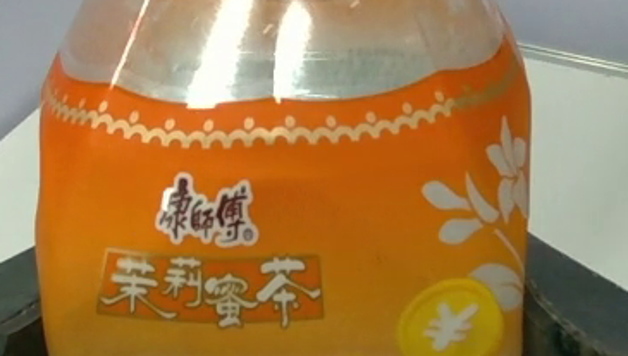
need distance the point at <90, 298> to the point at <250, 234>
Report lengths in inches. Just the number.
0.7

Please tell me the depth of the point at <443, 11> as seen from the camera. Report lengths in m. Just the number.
0.085

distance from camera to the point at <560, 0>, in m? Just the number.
0.849

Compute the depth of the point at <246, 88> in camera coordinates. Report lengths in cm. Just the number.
7.7

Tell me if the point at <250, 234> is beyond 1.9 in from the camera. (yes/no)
Yes.

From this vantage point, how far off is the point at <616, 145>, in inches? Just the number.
28.6

